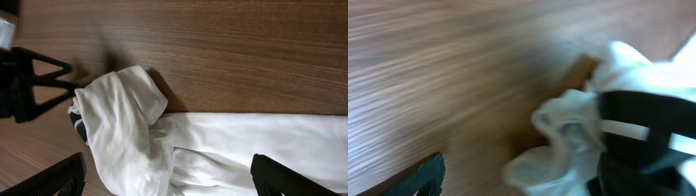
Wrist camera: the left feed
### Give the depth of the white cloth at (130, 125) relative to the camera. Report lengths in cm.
~22.1 cm

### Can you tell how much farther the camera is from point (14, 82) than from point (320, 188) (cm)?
~15.0 cm

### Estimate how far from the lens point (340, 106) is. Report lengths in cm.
~19.6 cm

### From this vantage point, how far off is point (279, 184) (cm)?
~7.3 cm

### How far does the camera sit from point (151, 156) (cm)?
~21.7 cm

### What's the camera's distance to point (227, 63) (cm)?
~24.0 cm

